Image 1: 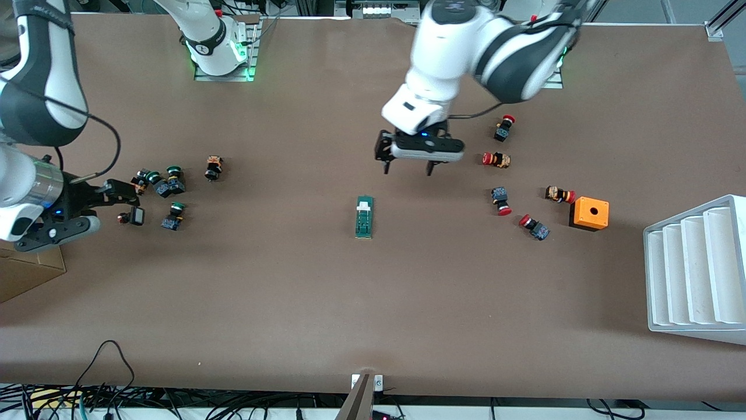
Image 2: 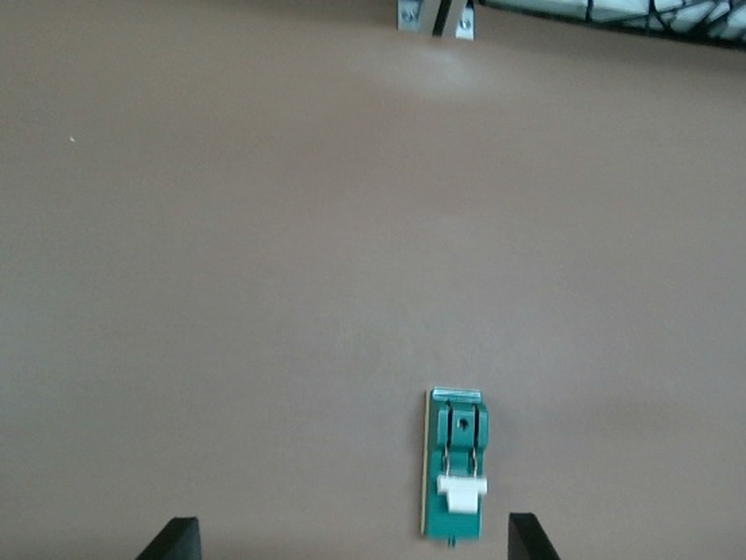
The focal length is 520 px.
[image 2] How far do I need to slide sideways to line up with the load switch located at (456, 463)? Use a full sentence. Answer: The lateral move that lines the hand up with the load switch located at (456, 463) is 2.5 in right.
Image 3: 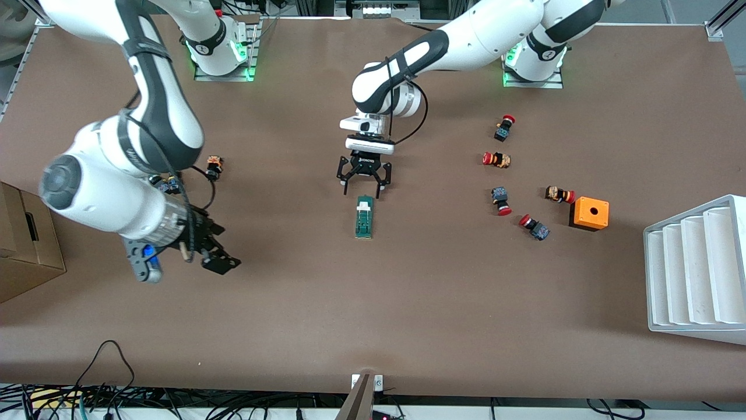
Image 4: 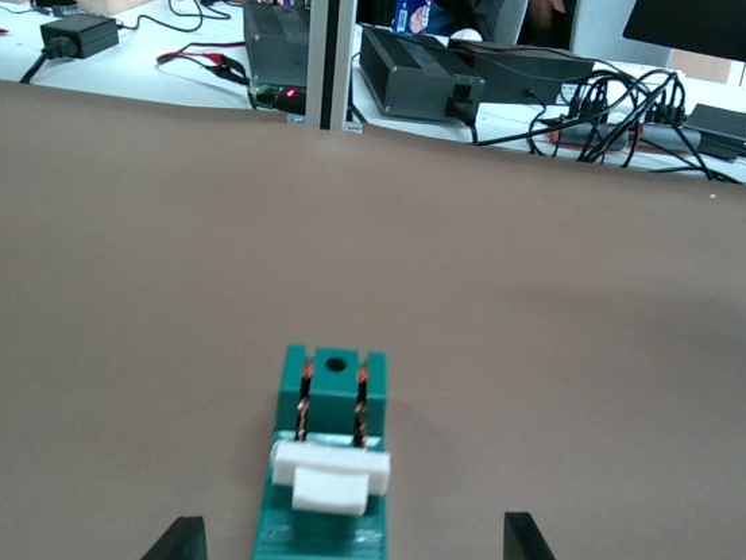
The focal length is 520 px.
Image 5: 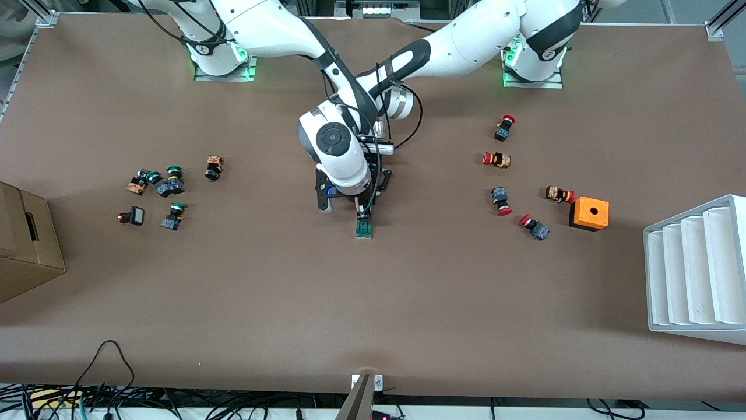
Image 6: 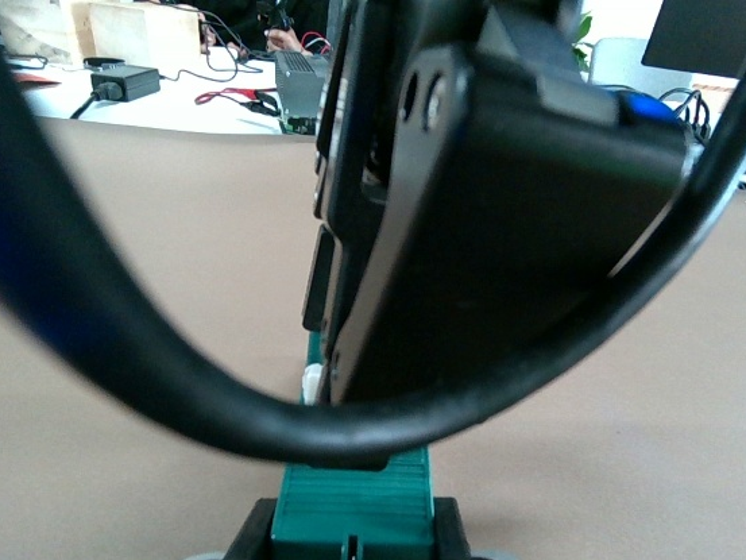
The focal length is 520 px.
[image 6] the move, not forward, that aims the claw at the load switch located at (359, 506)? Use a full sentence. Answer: Before approaching the load switch located at (359, 506), the arm must first move 0.1 in right and 0.7 in up.
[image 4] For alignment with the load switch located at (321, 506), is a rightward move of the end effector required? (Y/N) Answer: N
